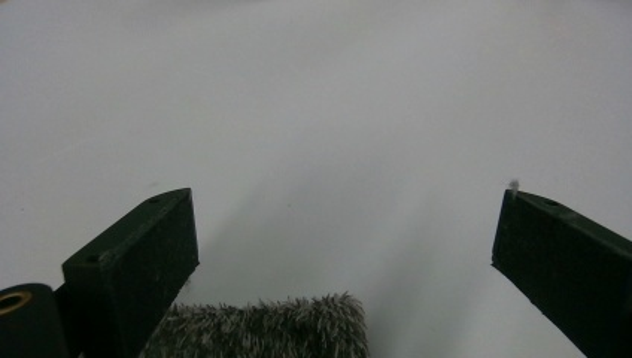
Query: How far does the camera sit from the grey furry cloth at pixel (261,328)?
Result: 13.5cm or so.
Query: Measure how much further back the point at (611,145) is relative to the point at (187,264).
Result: Looks like 11.8cm.
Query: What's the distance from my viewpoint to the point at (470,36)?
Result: The camera is 26.3cm from the point at (470,36).
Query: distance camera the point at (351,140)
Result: 20.9cm from the camera.
